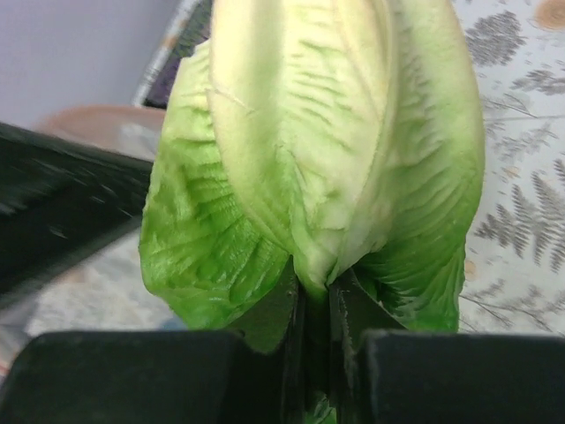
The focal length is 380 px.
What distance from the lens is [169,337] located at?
0.110ft

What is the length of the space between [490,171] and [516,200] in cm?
3.4

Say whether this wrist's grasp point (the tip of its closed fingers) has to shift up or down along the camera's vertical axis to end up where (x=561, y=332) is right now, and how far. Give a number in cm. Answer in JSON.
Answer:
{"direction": "down", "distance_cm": 6.6}

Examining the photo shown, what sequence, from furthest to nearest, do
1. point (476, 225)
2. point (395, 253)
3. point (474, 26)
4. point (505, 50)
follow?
point (474, 26), point (505, 50), point (476, 225), point (395, 253)

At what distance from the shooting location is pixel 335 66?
9.8 centimetres

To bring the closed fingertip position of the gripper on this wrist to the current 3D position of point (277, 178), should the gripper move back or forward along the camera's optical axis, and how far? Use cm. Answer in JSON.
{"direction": "back", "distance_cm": 3.8}

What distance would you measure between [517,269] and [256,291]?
9.46 inches

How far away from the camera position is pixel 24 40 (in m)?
0.62

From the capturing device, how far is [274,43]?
0.10m

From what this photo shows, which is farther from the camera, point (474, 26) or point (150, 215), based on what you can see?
point (474, 26)

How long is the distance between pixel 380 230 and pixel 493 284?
0.767ft

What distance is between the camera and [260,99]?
0.11m

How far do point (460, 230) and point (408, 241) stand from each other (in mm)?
18

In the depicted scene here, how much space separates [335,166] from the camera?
99 millimetres

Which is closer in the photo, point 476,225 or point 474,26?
point 476,225

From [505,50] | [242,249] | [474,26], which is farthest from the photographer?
[474,26]

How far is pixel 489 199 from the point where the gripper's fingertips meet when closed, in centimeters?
22.8

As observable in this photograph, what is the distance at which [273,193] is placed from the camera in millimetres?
112

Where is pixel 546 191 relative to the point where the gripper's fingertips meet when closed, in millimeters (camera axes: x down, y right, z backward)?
(-37, 197, -137)

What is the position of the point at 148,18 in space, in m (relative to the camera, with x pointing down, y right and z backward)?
(-0.369, -0.253, -0.755)

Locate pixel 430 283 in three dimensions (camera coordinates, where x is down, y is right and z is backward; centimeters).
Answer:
(2.5, 5.1, -12.8)

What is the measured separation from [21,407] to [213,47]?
10.1 cm

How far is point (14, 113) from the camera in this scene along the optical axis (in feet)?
2.06

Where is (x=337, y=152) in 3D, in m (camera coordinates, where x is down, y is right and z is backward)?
(-0.015, 0.015, -0.099)

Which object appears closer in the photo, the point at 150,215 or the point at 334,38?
the point at 334,38

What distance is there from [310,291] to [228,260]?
4.3cm

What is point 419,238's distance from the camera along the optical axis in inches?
4.42
